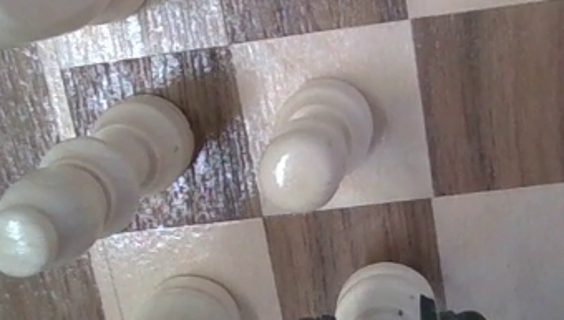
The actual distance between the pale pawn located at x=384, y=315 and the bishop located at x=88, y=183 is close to 2in.
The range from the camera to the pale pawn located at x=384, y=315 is 4in.
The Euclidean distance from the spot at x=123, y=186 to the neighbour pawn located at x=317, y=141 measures 1in.
